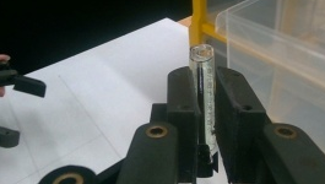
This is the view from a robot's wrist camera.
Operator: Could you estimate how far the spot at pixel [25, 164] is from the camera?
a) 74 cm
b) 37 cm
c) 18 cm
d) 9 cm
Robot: b
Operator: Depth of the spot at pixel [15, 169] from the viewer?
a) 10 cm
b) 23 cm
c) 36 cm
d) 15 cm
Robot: c
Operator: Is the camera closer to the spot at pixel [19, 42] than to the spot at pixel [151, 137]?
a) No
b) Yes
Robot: a
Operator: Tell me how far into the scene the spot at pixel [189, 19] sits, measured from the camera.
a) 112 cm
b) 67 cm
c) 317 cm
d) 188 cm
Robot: b
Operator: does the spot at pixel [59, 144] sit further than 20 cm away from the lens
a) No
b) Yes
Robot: b
